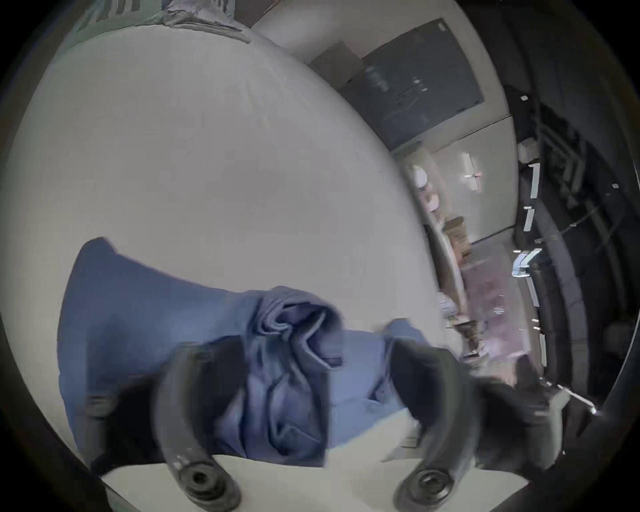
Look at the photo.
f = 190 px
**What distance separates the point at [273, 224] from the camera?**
It's about 18.1 cm away.

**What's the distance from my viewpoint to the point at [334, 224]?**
26.4 cm from the camera.

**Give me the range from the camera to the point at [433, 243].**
Its depth is about 173.4 cm.

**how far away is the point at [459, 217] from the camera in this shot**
The camera is 366.3 cm from the point at [459, 217].

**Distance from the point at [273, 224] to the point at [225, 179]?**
It comes to 6.4 cm.

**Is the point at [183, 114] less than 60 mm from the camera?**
no

